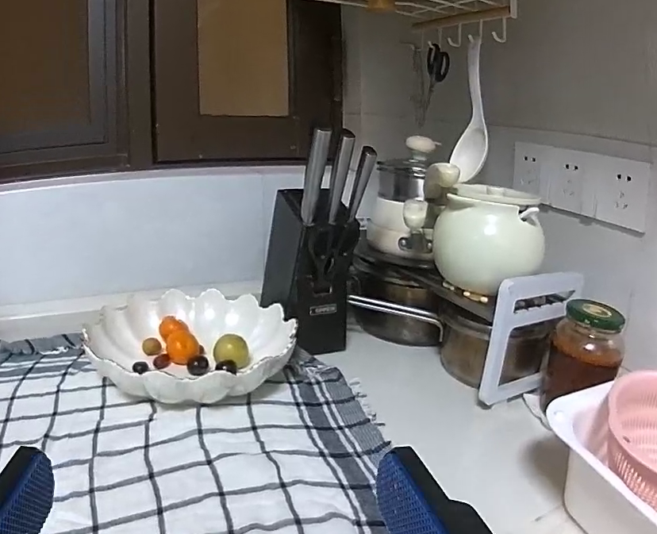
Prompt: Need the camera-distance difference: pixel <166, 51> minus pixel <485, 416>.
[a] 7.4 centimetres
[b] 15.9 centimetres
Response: b

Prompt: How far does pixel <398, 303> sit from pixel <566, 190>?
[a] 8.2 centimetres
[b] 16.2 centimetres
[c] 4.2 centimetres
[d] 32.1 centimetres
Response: d

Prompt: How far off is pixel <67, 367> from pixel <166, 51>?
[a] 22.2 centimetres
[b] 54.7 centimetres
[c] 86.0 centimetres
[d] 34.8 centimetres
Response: b

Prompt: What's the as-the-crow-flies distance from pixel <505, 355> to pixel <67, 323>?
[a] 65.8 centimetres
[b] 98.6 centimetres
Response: a

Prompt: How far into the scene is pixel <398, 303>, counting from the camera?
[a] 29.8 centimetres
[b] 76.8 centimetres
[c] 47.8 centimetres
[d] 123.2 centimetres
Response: b

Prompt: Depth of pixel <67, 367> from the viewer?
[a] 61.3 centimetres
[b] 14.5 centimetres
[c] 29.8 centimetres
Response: a

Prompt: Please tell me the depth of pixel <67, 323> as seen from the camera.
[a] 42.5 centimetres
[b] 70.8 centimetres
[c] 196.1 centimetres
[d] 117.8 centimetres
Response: b

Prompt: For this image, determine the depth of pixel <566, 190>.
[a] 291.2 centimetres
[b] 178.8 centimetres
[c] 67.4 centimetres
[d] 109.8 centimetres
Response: c

